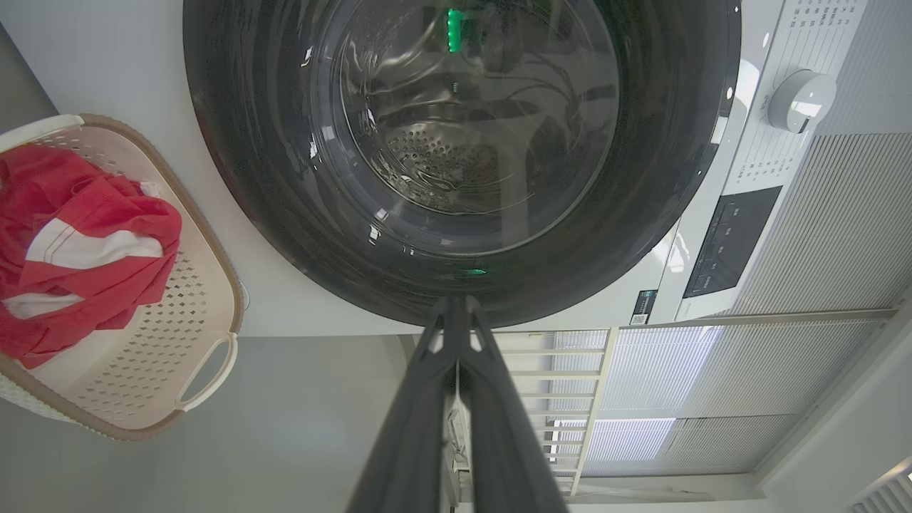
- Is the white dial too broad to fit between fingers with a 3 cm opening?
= Yep.
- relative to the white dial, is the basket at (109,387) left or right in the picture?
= left
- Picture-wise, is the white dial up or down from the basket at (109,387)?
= up
